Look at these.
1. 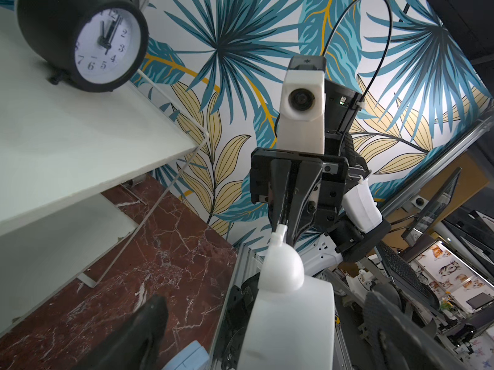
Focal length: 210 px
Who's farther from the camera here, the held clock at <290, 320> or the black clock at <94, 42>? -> the black clock
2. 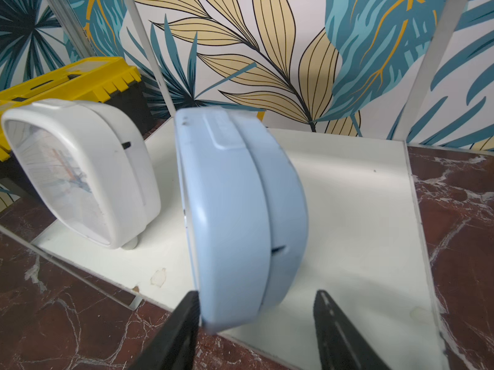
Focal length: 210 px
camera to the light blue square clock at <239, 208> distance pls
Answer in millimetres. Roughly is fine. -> 69 millimeters
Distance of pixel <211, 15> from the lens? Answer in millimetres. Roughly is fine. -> 454 millimeters
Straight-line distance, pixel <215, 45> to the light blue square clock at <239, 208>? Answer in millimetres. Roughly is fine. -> 534 millimeters
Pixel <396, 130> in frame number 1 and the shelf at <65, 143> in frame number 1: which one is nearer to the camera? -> the shelf at <65, 143> in frame number 1
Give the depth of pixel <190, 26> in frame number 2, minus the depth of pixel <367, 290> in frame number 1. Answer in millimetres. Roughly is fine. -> -720 millimeters
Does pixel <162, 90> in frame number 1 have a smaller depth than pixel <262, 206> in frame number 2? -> no
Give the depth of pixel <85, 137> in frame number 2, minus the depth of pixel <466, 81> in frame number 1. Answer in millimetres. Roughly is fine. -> -461 millimeters
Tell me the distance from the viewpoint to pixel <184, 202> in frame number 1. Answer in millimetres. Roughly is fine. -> 841 millimeters
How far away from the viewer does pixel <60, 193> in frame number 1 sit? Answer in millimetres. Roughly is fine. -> 127 millimeters
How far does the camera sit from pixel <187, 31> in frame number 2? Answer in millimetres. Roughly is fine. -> 497 millimeters
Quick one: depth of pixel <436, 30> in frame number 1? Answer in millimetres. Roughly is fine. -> 548 millimeters
